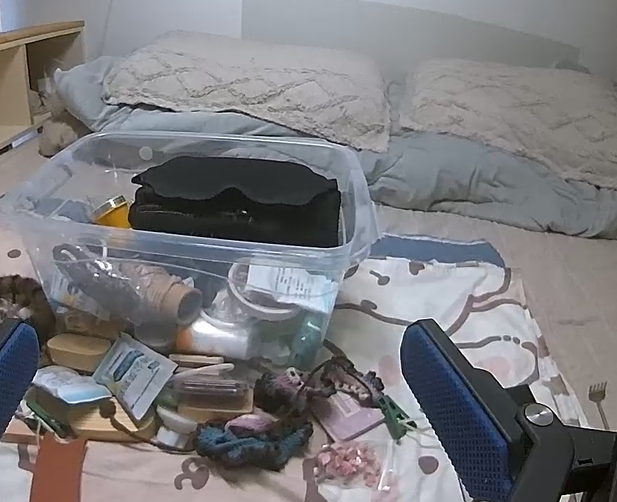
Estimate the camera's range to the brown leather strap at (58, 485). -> 29.1 centimetres.
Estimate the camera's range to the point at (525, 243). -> 80.4 centimetres.
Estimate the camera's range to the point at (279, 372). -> 44.8 centimetres.
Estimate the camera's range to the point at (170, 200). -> 47.9 centimetres.
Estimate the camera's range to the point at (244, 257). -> 34.6 centimetres.
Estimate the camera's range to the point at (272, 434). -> 36.7 centimetres.
